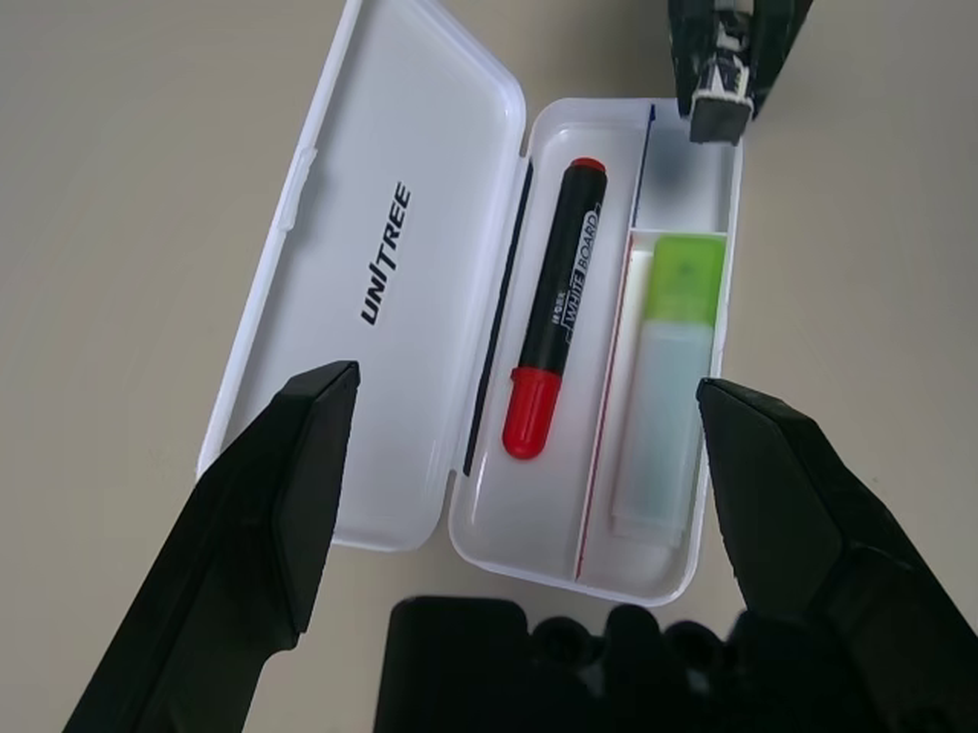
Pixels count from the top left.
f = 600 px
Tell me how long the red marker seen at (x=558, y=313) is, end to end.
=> 12.7 centimeters.
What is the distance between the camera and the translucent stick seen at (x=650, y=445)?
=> 21.6 centimeters.
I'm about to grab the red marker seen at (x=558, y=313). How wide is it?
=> 1.8 centimeters.
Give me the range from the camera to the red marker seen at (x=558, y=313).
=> 23.2 centimeters.
